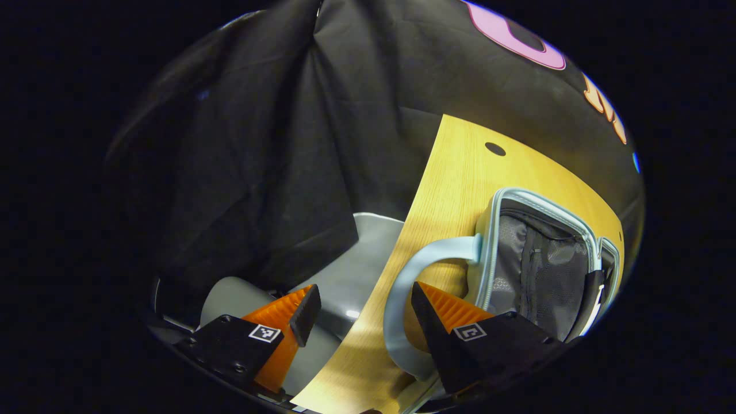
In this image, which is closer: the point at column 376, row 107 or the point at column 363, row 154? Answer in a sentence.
In this photo, of the point at column 376, row 107 and the point at column 363, row 154, the one closer to the camera is the point at column 376, row 107.
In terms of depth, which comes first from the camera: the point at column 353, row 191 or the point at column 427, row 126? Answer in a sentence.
The nearer to the camera, of the point at column 353, row 191 and the point at column 427, row 126, is the point at column 427, row 126.
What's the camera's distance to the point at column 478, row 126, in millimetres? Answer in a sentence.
From the viewpoint of this photo, the point at column 478, row 126 is 426 mm away.
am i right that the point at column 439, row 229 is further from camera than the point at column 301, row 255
No
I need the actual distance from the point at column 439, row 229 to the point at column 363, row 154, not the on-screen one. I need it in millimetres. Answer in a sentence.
The distance from the point at column 439, row 229 to the point at column 363, row 154 is 564 mm.
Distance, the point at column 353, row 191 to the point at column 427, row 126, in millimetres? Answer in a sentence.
In the real scene, the point at column 353, row 191 and the point at column 427, row 126 are separated by 495 mm, point to point.
